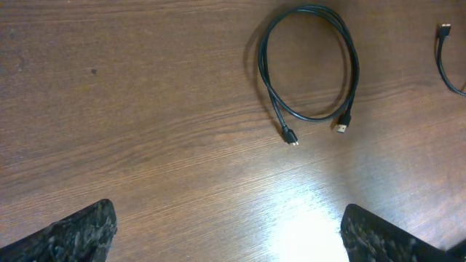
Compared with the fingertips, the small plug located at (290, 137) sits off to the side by 80 mm right.
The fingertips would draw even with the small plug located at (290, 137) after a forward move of 226 mm.
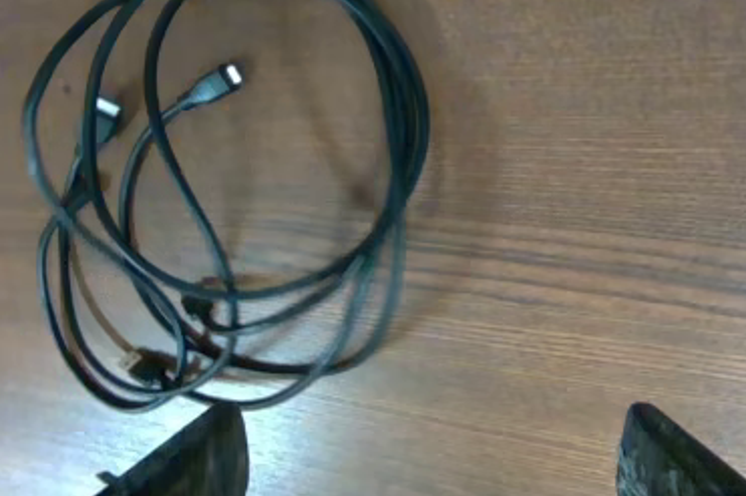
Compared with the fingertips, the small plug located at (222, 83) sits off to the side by 117 mm left.
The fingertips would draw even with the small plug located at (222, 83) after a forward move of 279 mm.
